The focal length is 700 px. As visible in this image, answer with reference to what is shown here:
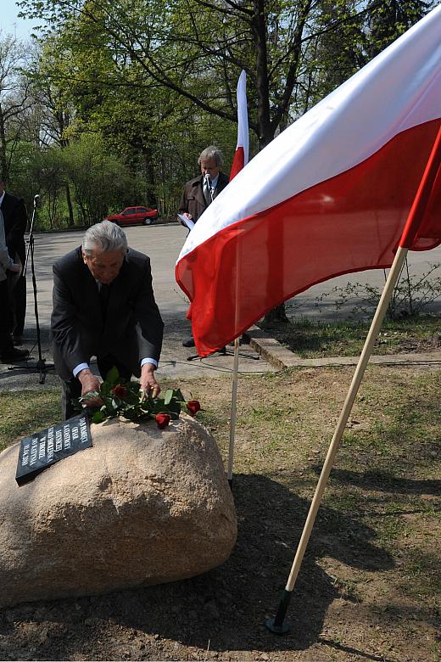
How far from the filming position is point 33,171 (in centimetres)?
3969

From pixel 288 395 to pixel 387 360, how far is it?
1441 mm

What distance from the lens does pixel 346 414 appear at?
292cm

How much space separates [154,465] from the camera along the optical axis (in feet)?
10.5

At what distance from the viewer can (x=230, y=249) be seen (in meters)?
3.51

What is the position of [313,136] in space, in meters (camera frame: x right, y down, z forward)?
(0.42, -0.87, 3.12)

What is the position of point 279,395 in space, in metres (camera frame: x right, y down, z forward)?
(0.54, 0.59, 6.38)

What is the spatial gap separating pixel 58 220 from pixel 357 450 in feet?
128

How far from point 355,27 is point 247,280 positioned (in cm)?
763

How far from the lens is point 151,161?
41.4m

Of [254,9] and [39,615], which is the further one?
[254,9]

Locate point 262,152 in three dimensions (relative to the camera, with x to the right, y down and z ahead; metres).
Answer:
(0.20, -0.85, 3.33)

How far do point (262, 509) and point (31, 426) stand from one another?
2286mm

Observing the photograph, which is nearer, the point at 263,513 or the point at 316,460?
the point at 263,513

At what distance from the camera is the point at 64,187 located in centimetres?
4116

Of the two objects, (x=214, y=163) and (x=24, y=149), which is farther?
(x=24, y=149)

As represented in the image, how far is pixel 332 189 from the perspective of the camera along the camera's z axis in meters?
3.34

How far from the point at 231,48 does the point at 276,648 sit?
29.1 feet

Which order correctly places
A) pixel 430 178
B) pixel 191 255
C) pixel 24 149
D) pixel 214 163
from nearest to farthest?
pixel 430 178 < pixel 191 255 < pixel 214 163 < pixel 24 149

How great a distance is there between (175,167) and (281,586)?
132 feet

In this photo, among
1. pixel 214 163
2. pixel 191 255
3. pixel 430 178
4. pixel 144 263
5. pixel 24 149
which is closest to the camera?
pixel 430 178

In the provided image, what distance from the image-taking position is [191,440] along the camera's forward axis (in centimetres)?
338

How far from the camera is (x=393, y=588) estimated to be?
3.53 meters
